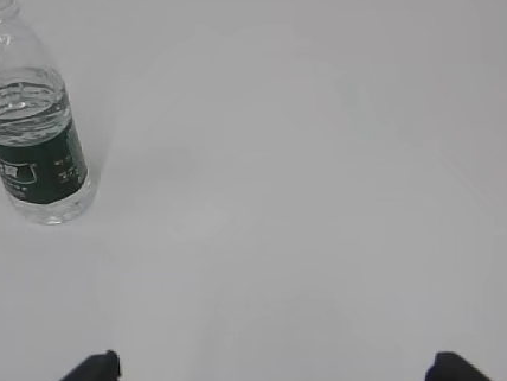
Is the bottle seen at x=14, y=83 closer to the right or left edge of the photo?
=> Left
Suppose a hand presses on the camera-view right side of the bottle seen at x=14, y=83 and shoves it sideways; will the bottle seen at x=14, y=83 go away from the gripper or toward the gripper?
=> Away from the gripper
